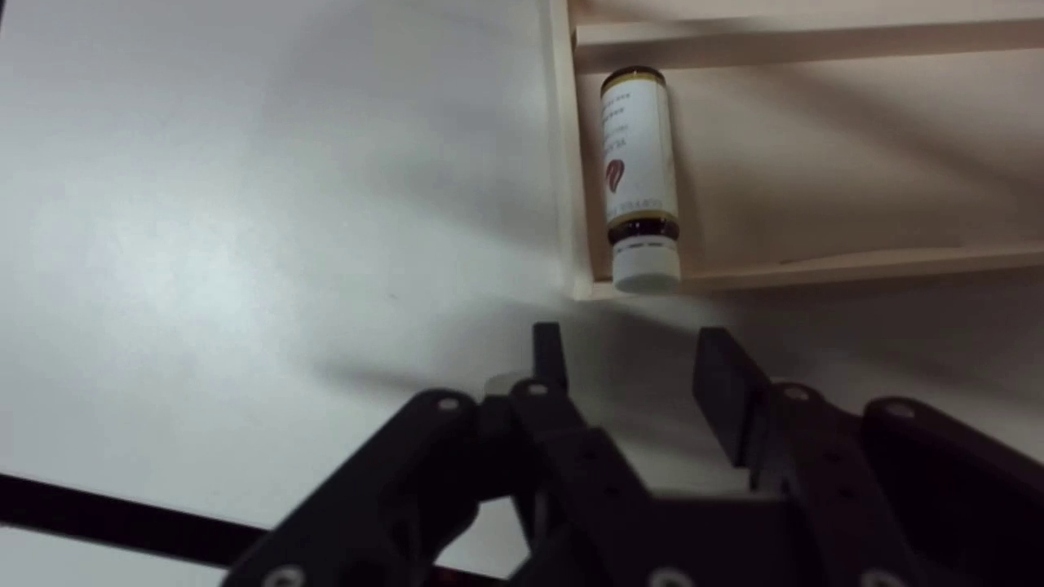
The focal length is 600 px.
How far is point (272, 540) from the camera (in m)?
0.083
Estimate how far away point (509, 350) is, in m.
0.234
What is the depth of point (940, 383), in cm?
25.0
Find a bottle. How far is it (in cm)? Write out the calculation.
Position in the image: (640, 147)
Edge pixels: (604, 183), (675, 178)
Span in the image = √((675 − 604)² + (183 − 178)²) = 71 px
Physical span ≈ 2.5 cm
Depth = focal length × physical span ÷ span in the image = 600 × 2.5 ÷ 71 = 21.1 cm
